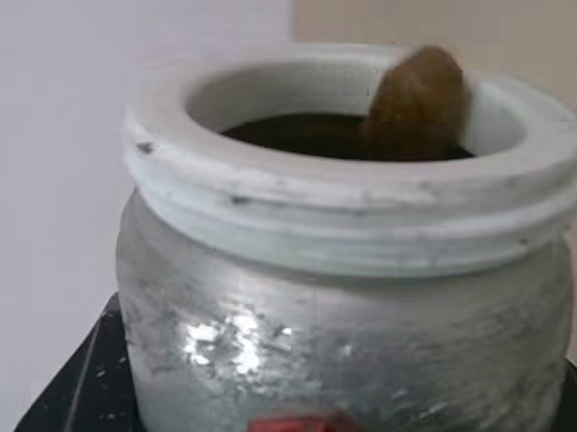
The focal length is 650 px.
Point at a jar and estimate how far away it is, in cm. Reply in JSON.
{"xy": [392, 296], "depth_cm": 5.3}
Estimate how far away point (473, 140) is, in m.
0.067
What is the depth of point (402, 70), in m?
0.065
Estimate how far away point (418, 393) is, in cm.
5.4
